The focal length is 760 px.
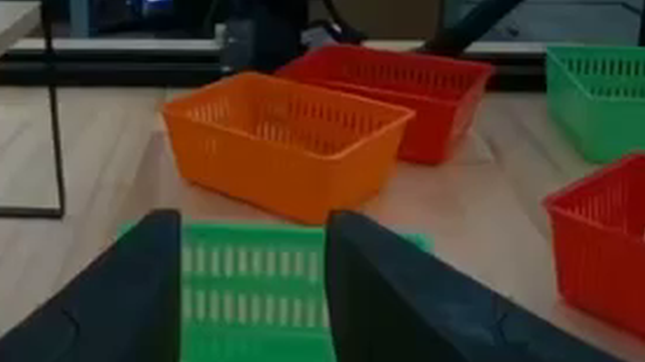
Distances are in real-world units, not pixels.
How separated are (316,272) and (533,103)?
46.4 centimetres

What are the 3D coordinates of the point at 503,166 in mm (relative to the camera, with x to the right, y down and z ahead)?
(141, -13, 637)

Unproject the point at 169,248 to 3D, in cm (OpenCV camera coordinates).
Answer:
(-1.8, 0.8, 8.9)

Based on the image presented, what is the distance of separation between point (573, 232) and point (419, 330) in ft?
1.247

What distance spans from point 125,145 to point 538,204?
13.01 inches

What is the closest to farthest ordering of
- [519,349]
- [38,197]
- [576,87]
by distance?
1. [519,349]
2. [38,197]
3. [576,87]

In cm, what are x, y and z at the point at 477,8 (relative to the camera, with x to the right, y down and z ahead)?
(15.6, -17.9, 80.1)

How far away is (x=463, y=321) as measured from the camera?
0.250ft

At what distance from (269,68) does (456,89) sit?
181 mm

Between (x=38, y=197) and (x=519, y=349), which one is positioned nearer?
(x=519, y=349)

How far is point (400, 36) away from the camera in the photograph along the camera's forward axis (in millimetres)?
2707

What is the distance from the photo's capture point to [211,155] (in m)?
0.543

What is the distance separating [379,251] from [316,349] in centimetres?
31.7

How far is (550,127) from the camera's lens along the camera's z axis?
72.6cm

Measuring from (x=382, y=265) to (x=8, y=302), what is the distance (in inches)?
15.16

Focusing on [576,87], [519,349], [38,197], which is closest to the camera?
[519,349]

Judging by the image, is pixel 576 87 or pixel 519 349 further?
pixel 576 87

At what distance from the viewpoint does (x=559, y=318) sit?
1.476 feet

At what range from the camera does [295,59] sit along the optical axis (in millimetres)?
744

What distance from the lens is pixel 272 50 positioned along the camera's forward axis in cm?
74.7

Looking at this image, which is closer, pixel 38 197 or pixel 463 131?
pixel 38 197

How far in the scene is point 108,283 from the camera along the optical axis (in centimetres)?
7.8

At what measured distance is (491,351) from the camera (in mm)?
71
